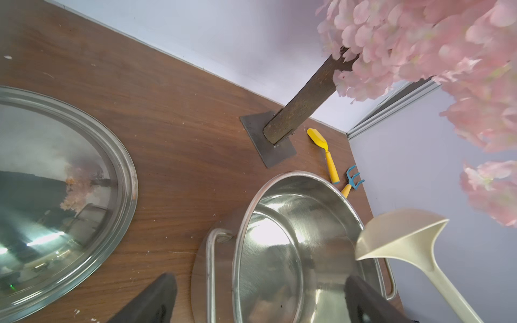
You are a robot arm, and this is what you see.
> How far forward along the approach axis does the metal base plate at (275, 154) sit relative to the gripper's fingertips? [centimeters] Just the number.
40.7
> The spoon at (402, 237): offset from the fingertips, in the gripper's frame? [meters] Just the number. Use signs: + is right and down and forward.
[0.152, 0.057, 0.077]
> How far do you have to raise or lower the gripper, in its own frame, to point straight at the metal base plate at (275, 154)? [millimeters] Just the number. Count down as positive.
104
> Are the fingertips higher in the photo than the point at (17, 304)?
yes
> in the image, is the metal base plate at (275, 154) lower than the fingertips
no
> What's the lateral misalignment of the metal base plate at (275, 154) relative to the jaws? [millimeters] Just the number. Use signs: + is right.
49
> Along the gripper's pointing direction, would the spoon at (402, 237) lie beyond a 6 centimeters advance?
yes
